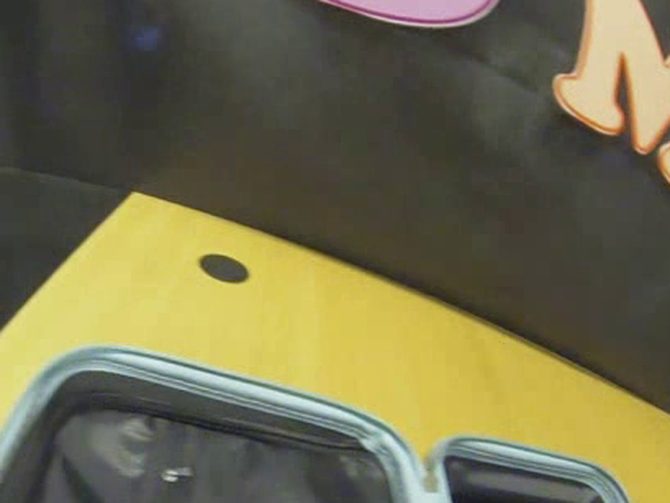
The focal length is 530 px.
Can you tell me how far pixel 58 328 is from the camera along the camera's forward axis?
0.347 m

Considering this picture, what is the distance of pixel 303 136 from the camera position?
0.588 metres

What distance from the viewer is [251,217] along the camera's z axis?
642 mm

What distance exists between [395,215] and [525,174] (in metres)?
0.177

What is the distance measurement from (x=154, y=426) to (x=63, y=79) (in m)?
0.474

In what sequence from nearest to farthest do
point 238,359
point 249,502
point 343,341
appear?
1. point 249,502
2. point 238,359
3. point 343,341

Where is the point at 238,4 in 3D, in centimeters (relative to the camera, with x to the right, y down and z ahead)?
(-6.8, -30.0, 50.3)

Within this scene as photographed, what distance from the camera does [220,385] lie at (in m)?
0.273

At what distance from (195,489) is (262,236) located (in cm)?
44.1

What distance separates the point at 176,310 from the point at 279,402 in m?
0.194

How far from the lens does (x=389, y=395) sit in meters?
0.459

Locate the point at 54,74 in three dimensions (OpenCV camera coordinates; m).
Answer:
(-0.289, -0.247, 0.514)

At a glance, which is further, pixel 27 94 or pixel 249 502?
pixel 27 94

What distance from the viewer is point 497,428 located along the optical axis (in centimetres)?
49.4

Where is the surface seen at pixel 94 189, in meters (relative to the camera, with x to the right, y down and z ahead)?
(-0.289, -0.096, 0.601)

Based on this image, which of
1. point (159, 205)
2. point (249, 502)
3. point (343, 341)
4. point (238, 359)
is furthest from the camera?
point (159, 205)

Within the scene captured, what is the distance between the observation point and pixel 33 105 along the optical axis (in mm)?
526

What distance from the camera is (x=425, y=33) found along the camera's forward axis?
521 mm

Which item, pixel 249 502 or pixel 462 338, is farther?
pixel 462 338

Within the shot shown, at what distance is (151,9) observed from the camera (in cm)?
49.5

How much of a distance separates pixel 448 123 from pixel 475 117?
0.036 metres

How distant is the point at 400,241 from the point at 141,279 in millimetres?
331
